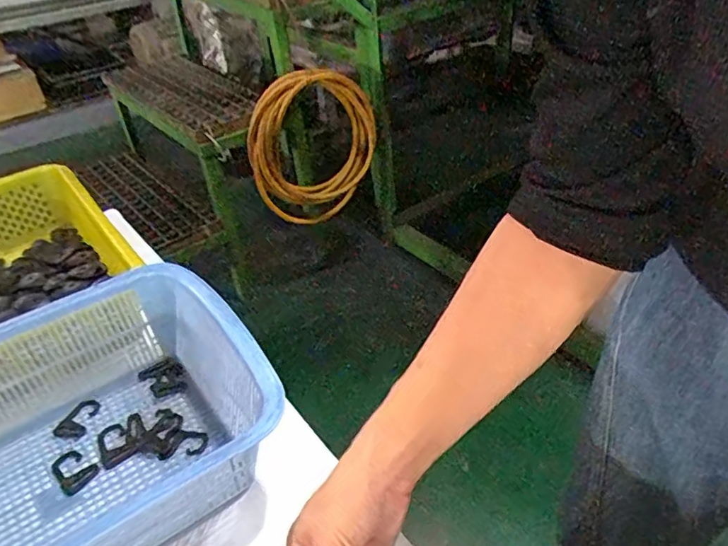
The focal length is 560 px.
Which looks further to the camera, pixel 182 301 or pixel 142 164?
pixel 142 164

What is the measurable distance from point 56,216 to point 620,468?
2.707 feet

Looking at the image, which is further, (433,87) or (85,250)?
(433,87)

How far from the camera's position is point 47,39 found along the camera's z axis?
94.50 inches

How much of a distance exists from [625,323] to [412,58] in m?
1.388

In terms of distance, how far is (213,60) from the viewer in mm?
2287

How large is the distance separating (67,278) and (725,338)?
2.274 feet

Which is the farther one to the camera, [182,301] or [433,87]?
[433,87]

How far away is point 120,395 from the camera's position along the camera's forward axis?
1.863ft

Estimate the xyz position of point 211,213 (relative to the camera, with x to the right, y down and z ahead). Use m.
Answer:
(-0.422, -0.166, 1.571)

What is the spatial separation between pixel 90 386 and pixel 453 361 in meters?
0.398

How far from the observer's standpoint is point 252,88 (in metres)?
2.541

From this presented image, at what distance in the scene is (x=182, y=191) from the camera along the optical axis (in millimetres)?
1514

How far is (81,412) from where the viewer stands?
0.550 m

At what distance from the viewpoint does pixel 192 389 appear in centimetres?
56.5

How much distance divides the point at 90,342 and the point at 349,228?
4.172 feet

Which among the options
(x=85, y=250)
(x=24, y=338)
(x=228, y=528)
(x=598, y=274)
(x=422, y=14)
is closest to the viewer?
(x=598, y=274)

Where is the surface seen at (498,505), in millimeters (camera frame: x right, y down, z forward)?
(250, 432, 1023)

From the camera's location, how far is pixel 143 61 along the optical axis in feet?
6.862

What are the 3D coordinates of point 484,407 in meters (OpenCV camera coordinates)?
(0.081, 0.090, 0.367)

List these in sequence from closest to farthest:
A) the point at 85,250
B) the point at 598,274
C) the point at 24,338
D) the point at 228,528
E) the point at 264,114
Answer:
the point at 598,274 < the point at 228,528 < the point at 24,338 < the point at 85,250 < the point at 264,114

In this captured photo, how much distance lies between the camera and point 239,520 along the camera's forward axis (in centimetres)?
45.1

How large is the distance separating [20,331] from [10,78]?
2355mm
